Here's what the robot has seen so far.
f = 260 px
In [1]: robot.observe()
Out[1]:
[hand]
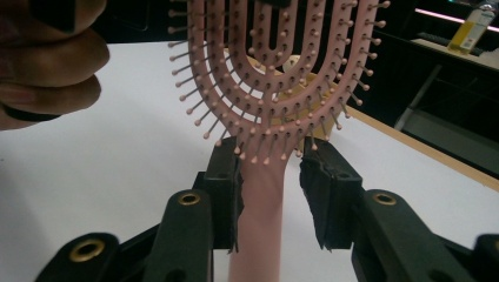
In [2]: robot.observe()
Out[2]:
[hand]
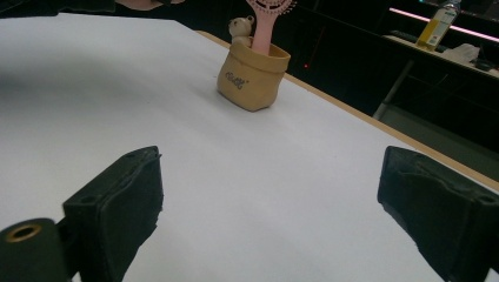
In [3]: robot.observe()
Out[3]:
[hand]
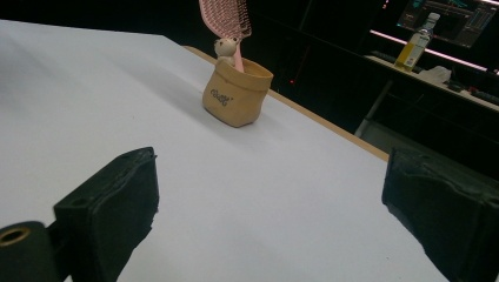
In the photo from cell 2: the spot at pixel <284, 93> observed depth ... 43.2 cm.
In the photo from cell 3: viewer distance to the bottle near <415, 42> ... 113.0 cm.
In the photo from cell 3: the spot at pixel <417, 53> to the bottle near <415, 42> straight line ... 5.1 cm.
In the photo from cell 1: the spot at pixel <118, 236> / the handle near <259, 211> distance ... 13.1 cm.
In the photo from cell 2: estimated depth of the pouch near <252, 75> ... 31.3 cm.
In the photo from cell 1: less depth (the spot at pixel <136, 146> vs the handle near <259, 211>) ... The handle near <259, 211>.
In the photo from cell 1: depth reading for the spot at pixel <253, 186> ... 9.3 cm.
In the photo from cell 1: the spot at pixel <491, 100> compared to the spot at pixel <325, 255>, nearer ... The spot at pixel <325, 255>.
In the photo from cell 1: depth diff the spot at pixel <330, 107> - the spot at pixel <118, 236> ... -8.4 cm.
